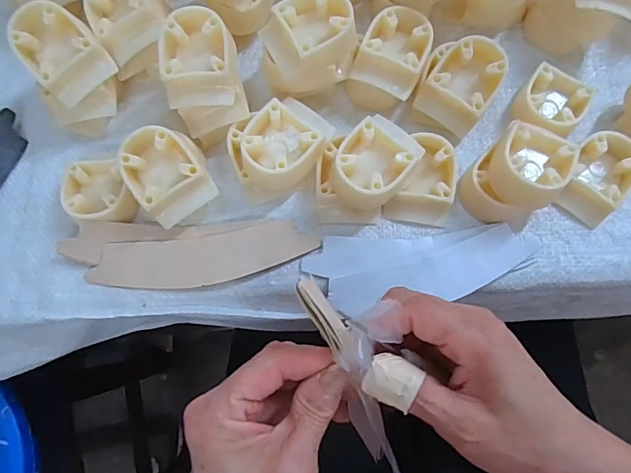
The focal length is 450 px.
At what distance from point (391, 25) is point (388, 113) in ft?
0.202

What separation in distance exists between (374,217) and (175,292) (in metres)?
0.148

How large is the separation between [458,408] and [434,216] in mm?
151

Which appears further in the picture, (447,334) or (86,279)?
(86,279)

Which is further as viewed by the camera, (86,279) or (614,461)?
(86,279)

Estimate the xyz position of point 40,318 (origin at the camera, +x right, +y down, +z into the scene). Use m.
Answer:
(-0.185, 0.055, 0.302)

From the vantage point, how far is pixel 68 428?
0.533 m

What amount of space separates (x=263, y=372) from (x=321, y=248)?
12.0 centimetres

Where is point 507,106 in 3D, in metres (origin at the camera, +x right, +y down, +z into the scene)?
(0.147, -0.099, 0.343)

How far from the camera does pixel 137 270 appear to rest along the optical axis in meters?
0.307

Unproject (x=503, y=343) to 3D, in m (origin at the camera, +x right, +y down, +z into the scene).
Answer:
(0.082, 0.047, 0.198)

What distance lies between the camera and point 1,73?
1.164 feet

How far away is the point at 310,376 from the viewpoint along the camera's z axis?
21.2 centimetres

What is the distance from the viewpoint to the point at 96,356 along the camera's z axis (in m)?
0.955

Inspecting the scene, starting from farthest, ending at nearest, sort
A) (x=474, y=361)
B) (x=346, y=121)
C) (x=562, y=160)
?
(x=346, y=121) > (x=562, y=160) > (x=474, y=361)

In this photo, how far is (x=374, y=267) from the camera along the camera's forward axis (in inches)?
12.02

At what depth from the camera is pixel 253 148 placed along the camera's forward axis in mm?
296

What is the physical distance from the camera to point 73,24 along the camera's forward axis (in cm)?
30.0

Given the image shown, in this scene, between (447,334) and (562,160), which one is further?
(562,160)

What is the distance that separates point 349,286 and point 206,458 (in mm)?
145

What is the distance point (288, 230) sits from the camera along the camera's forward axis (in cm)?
31.7

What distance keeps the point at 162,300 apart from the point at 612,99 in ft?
1.192

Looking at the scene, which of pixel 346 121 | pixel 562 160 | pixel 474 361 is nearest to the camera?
pixel 474 361
